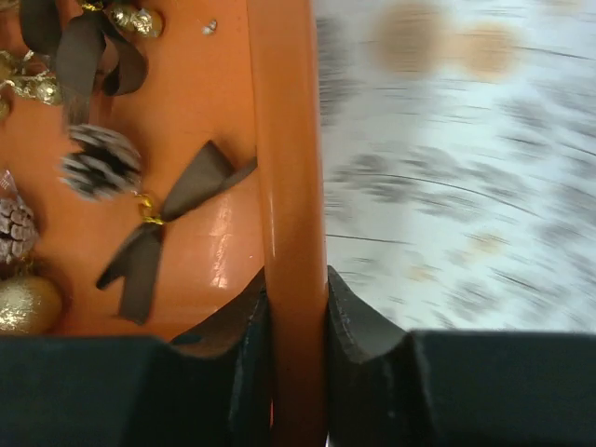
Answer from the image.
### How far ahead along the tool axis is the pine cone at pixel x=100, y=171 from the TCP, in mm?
Close to 64 millimetres.

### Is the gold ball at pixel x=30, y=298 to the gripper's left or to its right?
For the gold ball at pixel x=30, y=298, it's left.

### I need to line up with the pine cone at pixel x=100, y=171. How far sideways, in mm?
104 millimetres to the left.

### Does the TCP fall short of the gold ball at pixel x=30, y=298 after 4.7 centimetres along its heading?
No.

